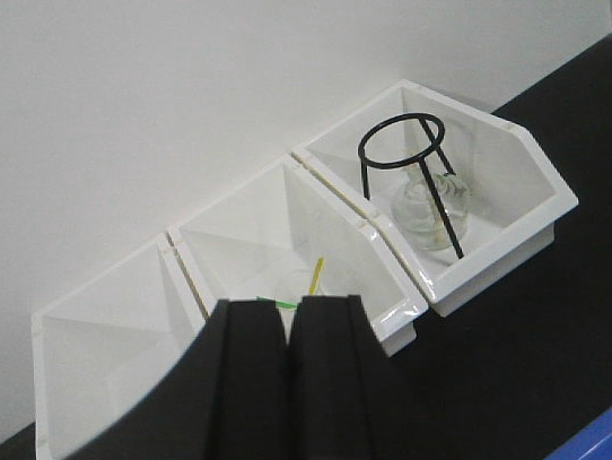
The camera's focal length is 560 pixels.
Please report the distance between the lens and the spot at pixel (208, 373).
~0.094 metres
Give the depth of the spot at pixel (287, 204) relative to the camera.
~0.621 metres
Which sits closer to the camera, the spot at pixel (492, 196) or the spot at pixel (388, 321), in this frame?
the spot at pixel (388, 321)
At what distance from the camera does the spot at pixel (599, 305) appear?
~0.467 metres
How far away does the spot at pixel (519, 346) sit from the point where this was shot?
~0.467 metres
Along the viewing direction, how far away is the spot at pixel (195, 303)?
~0.486 metres
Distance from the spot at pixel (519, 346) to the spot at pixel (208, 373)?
~0.425 metres
